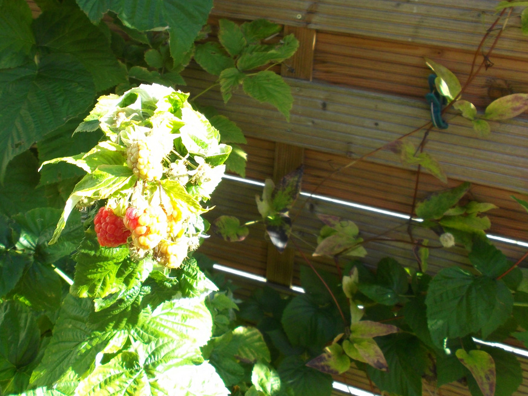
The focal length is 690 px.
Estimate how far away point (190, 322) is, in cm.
42.3
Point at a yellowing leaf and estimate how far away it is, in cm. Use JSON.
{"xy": [481, 370], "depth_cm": 63.1}
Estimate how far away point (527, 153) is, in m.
0.622
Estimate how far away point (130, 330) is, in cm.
41.5
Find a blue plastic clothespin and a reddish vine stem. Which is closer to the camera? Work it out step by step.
Blue plastic clothespin: at (436, 103), depth ≈ 63.1 cm
Reddish vine stem: at (323, 281), depth ≈ 72.8 cm
Comparison: 63.1 < 72.8
Closer: blue plastic clothespin
